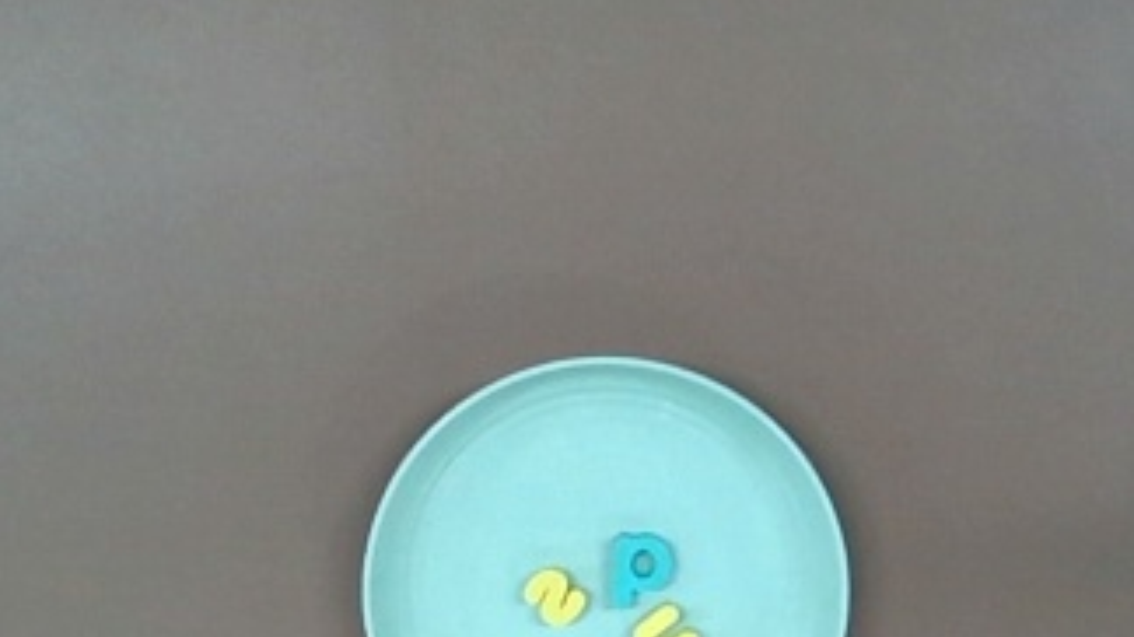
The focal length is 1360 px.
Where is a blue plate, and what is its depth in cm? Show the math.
Location: (628, 477)
Edge pixels: (365, 593), (848, 593)
Size in pixels = 848 - 365 = 483 px
Physical size: about 19.8 cm
Depth = focal length * physical size / size in pixels = 1360 * 19.8 / 483 = 55.8 cm
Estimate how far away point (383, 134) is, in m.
0.54
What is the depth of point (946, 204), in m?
0.55
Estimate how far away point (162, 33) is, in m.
0.54
